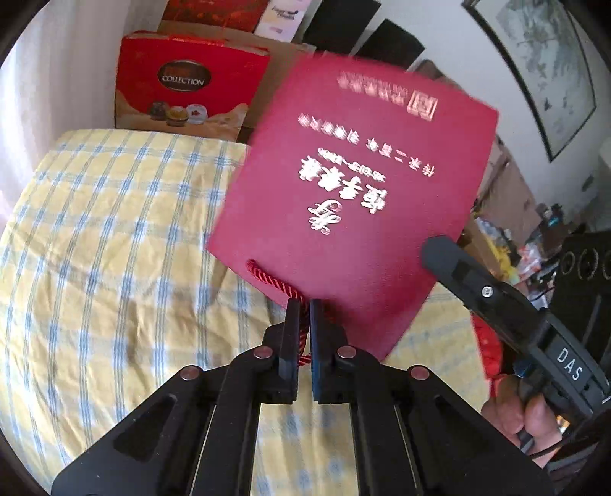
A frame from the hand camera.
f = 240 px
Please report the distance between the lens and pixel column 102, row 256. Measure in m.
0.127 metres

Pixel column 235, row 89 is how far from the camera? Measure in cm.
38.9 centimetres

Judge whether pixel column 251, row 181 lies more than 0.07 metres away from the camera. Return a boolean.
true

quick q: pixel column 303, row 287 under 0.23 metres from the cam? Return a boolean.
true

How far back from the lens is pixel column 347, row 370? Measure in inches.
2.8 inches

